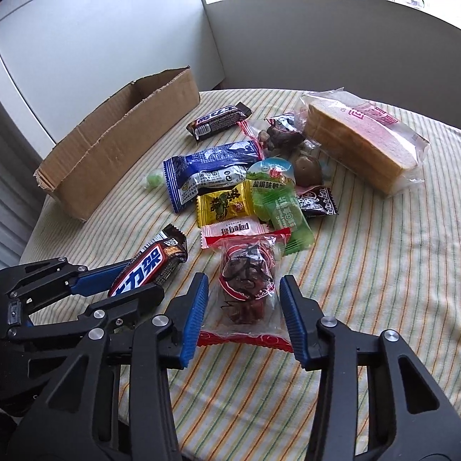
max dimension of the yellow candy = 45 mm
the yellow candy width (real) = 23 mm
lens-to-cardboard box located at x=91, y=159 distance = 183 mm
